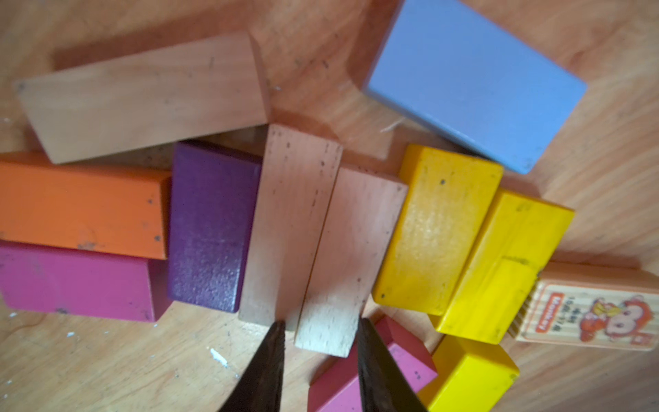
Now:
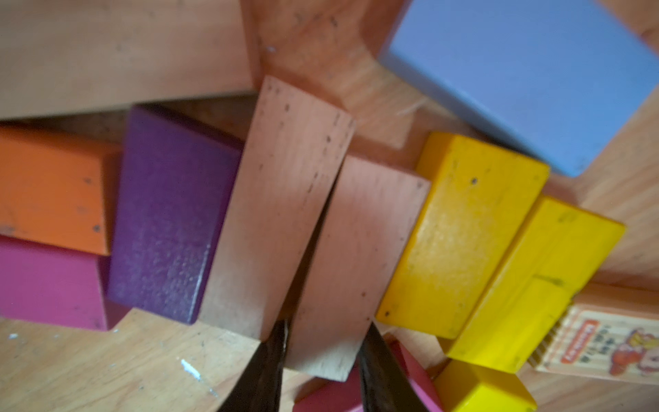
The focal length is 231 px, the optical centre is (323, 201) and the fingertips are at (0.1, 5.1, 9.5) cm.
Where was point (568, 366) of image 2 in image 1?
[542, 335]
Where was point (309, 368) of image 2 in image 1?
[316, 347]
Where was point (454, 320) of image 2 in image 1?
[440, 298]
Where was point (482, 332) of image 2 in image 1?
[465, 308]
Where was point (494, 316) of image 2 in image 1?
[473, 293]
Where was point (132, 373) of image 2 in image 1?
[169, 363]
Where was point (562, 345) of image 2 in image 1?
[535, 316]
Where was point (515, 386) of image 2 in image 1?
[498, 355]
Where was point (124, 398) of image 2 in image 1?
[162, 386]
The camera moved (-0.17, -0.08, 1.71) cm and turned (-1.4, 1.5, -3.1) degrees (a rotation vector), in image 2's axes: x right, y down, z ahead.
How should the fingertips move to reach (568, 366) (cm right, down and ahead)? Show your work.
Same point in image 1: (542, 335)
Lens distortion: small
With the camera's turn undone = (542, 335) rotated by (1.4, -1.5, 3.1) degrees = (521, 336)
Parallax in x = 521 - 568 = -47 px
Pixels from centre = 521 - 323 = 198 px
Depth = (focal length × move right - pixels from centre × move ahead) / parallax = (231 × (-0.17) - 198 × 1.71) / (-47) = (-39.27 - 338.58) / (-47) = -377.85 / (-47) = 8.0 cm
Right of the camera ≈ 8.6 cm
Down from the camera ≈ 5.4 cm
Offset = (right, down, depth) - fingertips = (8.6, 5.4, 8.0) - (0.1, 5.1, 9.5) = (8.5, 0.3, -1.5) cm
Between the fingers? no
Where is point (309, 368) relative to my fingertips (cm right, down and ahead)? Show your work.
Same point in image 1: (316, 347)
Lens distortion: small
With the camera's turn undone = (316, 347) rotated by (1.4, -1.5, 3.1) degrees = (302, 339)
Parallax in y = 339 - 368 = -29 px
Pixels from centre = 339 - 201 = 138 px
Depth = (focal length × move down - pixels from centre × move ahead) / parallax = (231 × (-0.08) - 138 × 1.71) / (-29) = (-18.48 - 235.98) / (-29) = -254.46 / (-29) = 8.8 cm
Right of the camera ≈ -0.5 cm
Down from the camera ≈ 5.9 cm
Offset = (right, down, depth) - fingertips = (-0.5, 5.9, 8.8) - (0.1, 5.1, 9.5) = (-0.6, 0.8, -0.7) cm
Between the fingers? yes
